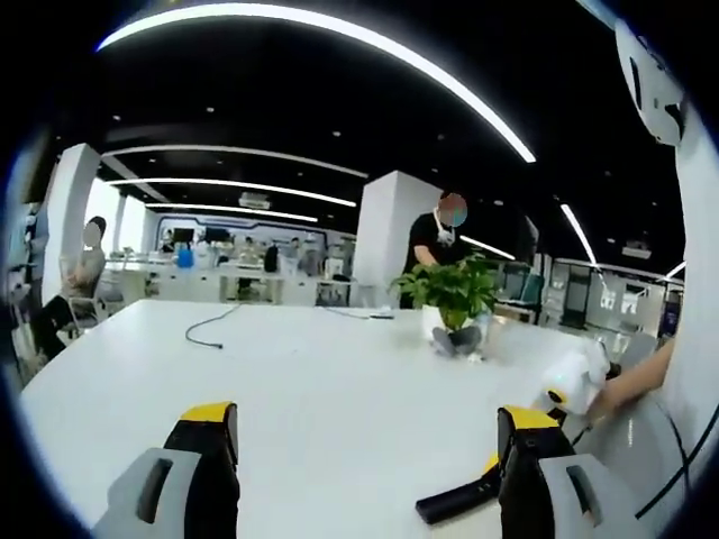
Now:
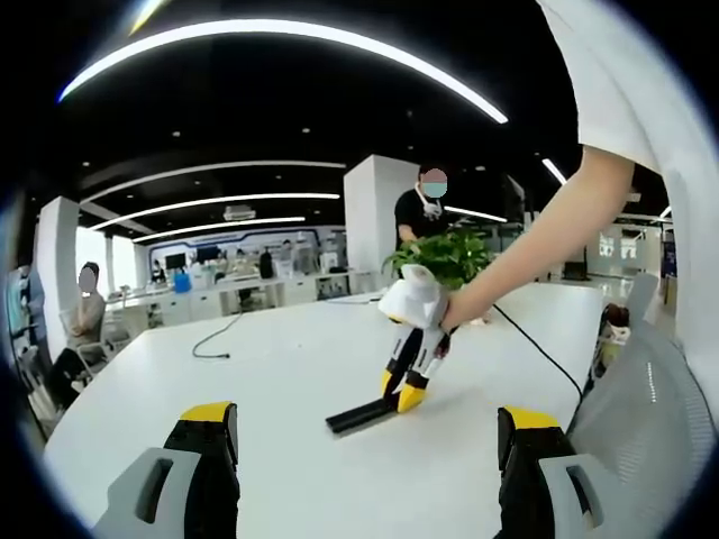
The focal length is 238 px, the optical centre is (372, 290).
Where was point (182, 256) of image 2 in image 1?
[191, 231]
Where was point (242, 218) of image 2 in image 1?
[256, 207]
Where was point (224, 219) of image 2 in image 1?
[238, 204]
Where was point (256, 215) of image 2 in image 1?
[271, 206]
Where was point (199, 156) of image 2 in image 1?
[227, 137]
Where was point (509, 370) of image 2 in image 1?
hidden
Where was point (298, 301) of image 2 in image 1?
[296, 301]
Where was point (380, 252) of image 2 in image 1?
[386, 268]
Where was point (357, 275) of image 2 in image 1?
[359, 287]
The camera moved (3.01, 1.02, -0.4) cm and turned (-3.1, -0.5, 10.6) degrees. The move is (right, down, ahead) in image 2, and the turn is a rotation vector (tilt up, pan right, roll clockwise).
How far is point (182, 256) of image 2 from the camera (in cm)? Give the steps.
Same point in image 1: (191, 231)
Lens distortion: too large to triangulate
Depth ≈ 369.2 cm
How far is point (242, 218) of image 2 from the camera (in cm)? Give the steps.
Same point in image 1: (256, 207)
Lens distortion: too large to triangulate
Depth ≈ 431.6 cm
